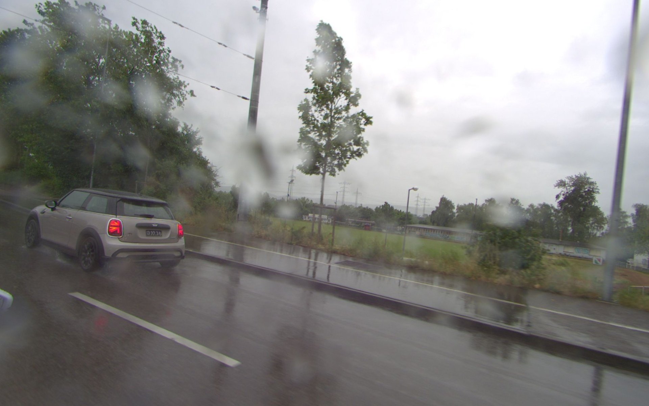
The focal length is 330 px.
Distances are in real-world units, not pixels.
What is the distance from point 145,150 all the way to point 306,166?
13853mm

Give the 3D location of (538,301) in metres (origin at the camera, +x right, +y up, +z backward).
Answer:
(4.79, -1.93, -7.51)

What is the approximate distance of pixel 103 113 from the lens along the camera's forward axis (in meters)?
20.0

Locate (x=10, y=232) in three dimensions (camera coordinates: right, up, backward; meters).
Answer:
(-8.22, -0.52, -8.69)

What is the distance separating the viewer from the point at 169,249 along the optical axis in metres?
6.00

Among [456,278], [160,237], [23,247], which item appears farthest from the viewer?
[456,278]

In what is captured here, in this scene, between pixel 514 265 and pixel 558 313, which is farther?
pixel 514 265

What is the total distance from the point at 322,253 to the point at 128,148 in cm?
1660

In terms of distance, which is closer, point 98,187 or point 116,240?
point 116,240

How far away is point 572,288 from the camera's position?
856 centimetres

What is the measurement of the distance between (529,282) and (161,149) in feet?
73.7

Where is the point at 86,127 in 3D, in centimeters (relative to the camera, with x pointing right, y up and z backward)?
(-1452, 493, -2020)

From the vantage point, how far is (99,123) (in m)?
20.8

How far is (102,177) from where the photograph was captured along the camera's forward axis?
23.3m

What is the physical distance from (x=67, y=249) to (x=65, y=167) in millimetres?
23289

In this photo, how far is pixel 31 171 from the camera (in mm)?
33712

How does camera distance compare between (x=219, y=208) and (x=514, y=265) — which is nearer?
(x=514, y=265)

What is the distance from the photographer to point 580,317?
6.48m

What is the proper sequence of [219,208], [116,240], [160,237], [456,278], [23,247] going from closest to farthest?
1. [116,240]
2. [160,237]
3. [23,247]
4. [456,278]
5. [219,208]

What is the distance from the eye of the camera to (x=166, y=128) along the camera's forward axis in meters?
22.4

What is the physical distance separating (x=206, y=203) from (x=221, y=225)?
323 cm

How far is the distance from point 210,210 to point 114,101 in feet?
31.5

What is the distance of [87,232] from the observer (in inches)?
228
